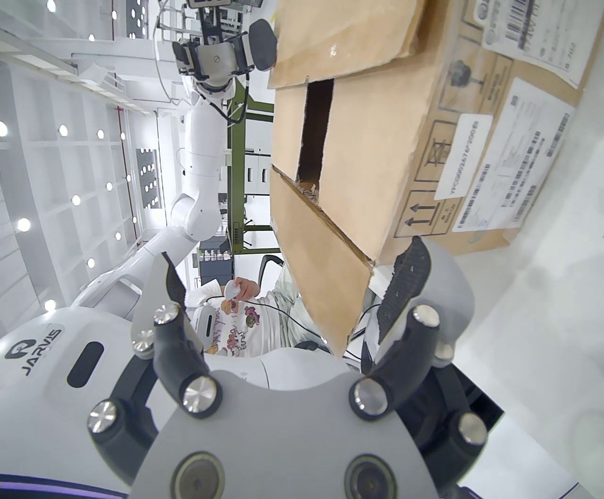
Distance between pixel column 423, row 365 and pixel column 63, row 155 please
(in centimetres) 699.3 centimetres.
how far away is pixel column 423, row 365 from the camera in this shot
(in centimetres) 6.0 centimetres.
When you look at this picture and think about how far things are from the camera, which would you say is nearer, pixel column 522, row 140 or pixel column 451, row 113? Pixel column 451, row 113.
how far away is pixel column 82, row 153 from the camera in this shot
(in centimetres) 506.1 centimetres.
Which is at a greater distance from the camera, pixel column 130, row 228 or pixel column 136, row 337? Pixel column 130, row 228.
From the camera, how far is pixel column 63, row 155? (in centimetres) 453.8 centimetres.
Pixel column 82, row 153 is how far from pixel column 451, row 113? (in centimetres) 739.0 centimetres.
